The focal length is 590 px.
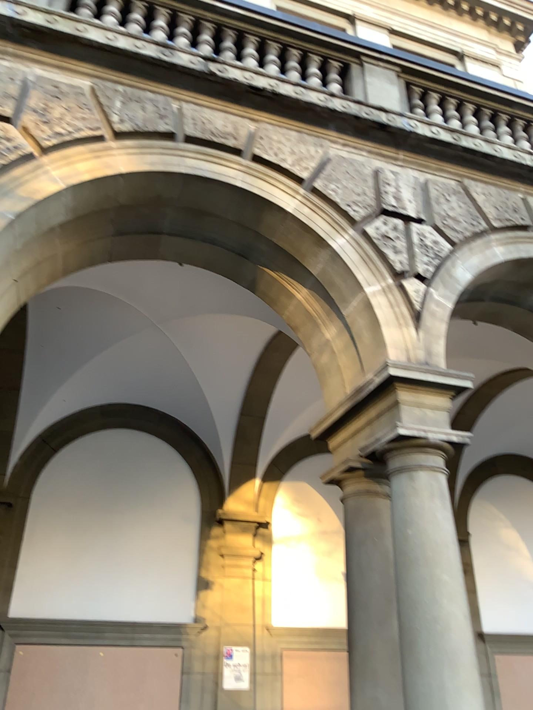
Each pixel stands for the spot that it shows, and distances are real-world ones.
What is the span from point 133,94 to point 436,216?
7.94 feet

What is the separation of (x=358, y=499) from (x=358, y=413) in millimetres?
598

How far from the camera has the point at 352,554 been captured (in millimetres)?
4031

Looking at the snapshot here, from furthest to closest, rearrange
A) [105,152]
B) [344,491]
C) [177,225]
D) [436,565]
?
[177,225] > [344,491] > [105,152] > [436,565]

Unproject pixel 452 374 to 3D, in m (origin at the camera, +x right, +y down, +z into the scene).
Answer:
(1.21, 0.17, 3.81)

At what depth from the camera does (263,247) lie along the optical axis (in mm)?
4637

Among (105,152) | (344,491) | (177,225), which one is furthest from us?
(177,225)

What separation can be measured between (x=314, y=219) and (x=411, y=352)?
1.17m

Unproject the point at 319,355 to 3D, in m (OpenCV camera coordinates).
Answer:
(0.44, 0.06, 4.80)

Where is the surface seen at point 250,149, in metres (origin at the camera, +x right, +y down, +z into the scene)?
(-0.11, -1.44, 4.30)

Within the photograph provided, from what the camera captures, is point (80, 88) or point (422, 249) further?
point (422, 249)

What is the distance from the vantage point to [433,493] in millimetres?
3494

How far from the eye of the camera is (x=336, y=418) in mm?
4508

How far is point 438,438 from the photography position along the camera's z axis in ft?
11.9

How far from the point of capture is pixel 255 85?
4.45 m

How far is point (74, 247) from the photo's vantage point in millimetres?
4379

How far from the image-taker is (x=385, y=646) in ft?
11.4

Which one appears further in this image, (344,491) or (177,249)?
(177,249)

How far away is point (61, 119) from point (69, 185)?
1.62 ft

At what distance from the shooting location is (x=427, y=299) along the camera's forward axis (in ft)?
13.8

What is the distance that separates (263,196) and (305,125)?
83cm

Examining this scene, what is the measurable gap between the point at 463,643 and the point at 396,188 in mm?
3159

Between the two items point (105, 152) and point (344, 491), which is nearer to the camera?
point (105, 152)
